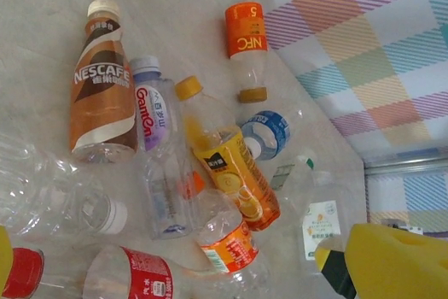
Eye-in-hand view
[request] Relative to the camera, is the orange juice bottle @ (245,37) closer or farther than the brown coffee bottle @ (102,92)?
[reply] Farther
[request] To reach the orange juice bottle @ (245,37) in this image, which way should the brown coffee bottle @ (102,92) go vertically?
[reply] Up
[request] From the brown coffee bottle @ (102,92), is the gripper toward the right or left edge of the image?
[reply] Right
